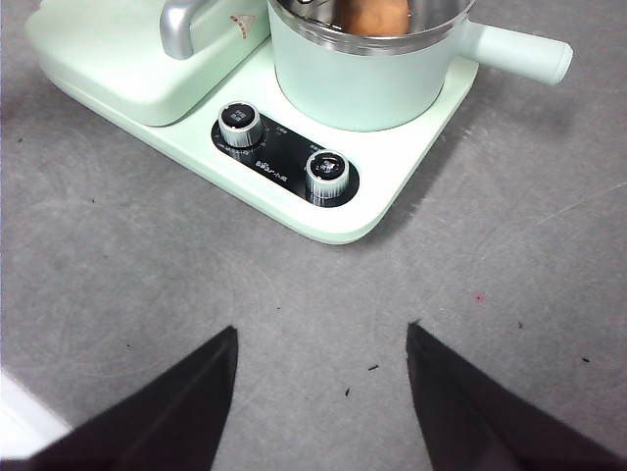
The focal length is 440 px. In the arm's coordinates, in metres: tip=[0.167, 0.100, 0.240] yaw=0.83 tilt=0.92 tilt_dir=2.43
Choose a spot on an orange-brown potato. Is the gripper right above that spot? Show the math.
Orange-brown potato: at (376, 17)
Going straight down, the gripper lands at: (331, 441)
Gap right in the image ≈ 0.036 m
Gap up in the image ≈ 0.269 m
Image right, in the arm's axes = (cos(yaw), sin(yaw)) = (cos(0.83), sin(0.83)) = (0.675, 0.738)
Image up, in the arm's axes = (-sin(yaw), cos(yaw)) = (-0.738, 0.675)
Move = gap right × image right + gap up × image up = 0.036 × (0.675, 0.738) + 0.269 × (-0.738, 0.675) = (-0.174, 0.208) m
New position = tip + move = (0.167, 0.100) + (-0.174, 0.208) = (-0.007, 0.308) m
Length of the move = √((-0.174)² + 0.208²) = 0.271 m
Lined up (within 0.02 m)? 0.271 ≥ 0.02, so no
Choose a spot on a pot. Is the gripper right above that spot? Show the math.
Pot: at (362, 83)
Going straight down, the gripper lands at: (331, 441)
Gap right in the image ≈ 0.026 m
Gap up in the image ≈ 0.225 m
Image right, in the arm's axes = (cos(yaw), sin(yaw)) = (cos(0.83), sin(0.83)) = (0.675, 0.738)
Image up, in the arm's axes = (-sin(yaw), cos(yaw)) = (-0.738, 0.675)
Move = gap right × image right + gap up × image up = 0.026 × (0.675, 0.738) + 0.225 × (-0.738, 0.675) = (-0.148, 0.171) m
New position = tip + move = (0.167, 0.100) + (-0.148, 0.171) = (0.019, 0.271) m
Length of the move = √((-0.148)² + 0.171²) = 0.226 m
Lined up (within 0.02 m)? 0.226 ≥ 0.02, so no
